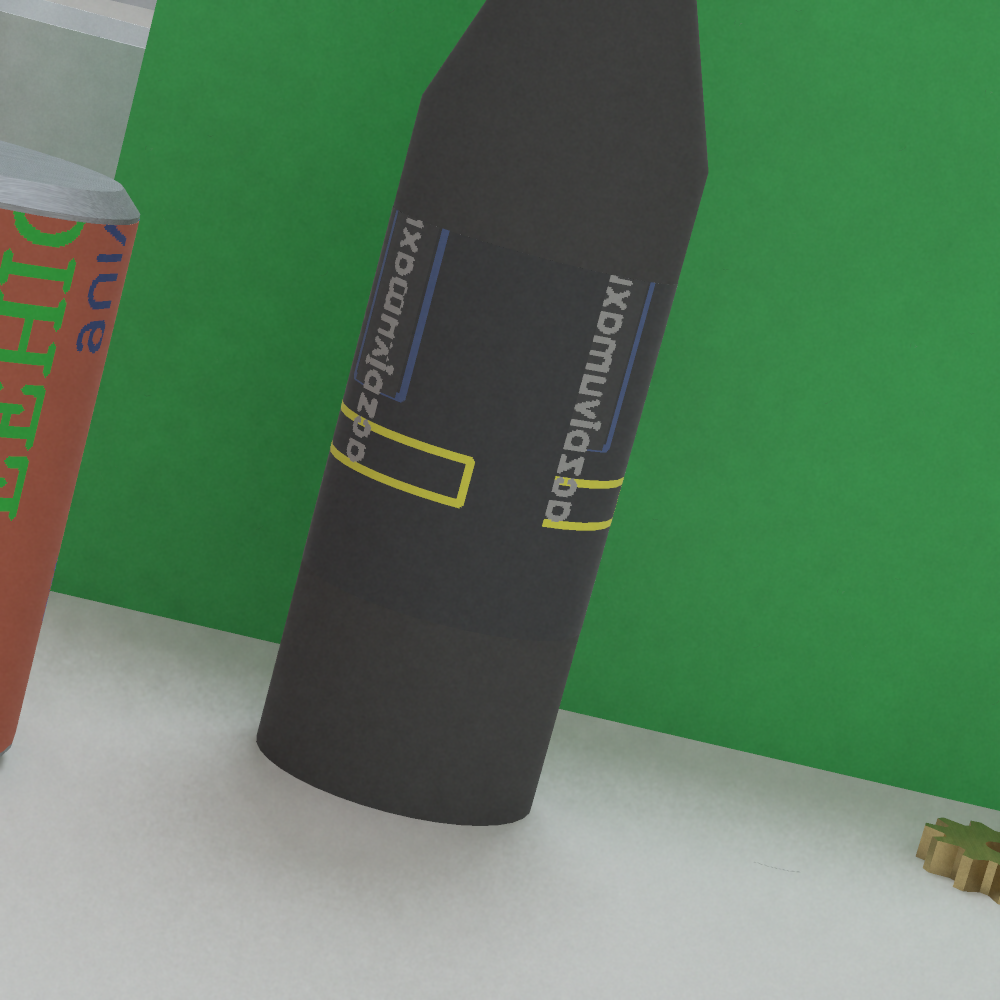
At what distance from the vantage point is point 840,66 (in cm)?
62.2

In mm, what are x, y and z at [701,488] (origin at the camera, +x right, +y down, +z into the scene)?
(49, -3, 640)

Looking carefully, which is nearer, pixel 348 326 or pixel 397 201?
pixel 397 201

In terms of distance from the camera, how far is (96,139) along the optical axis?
3.014 feet

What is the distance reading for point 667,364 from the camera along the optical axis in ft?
2.076

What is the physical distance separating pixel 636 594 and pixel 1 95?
37.3 centimetres

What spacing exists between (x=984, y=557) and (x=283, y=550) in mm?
172

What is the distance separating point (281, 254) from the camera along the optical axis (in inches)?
24.35

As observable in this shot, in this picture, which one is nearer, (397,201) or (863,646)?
(397,201)

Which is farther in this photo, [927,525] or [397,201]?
[927,525]

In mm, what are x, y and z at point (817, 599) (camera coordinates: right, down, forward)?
(78, 24, 649)

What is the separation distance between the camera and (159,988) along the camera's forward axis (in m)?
0.412

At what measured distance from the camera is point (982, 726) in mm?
660

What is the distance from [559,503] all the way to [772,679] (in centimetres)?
14.6

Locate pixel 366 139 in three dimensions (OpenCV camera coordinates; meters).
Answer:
(-0.031, -0.084, 0.615)

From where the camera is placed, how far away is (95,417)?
2.040 feet

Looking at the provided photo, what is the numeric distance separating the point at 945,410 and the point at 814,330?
3.8cm

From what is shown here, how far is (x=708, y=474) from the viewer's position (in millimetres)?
639

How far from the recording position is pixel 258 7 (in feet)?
1.989

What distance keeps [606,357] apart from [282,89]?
0.133m

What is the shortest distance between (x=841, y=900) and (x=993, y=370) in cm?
15.2
